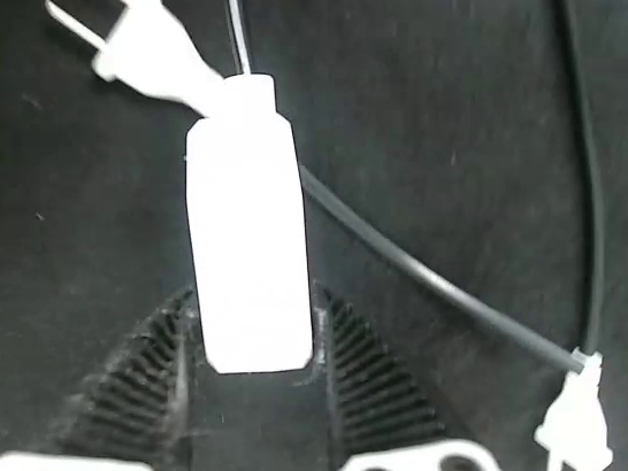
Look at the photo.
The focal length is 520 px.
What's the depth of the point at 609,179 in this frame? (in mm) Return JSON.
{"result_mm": 171}

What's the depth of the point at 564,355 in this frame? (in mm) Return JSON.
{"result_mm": 195}

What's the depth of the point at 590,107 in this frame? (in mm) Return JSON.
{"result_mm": 161}

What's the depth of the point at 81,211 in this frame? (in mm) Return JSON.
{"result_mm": 152}

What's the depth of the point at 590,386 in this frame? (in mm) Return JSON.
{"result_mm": 199}

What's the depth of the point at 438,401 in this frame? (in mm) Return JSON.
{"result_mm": 92}

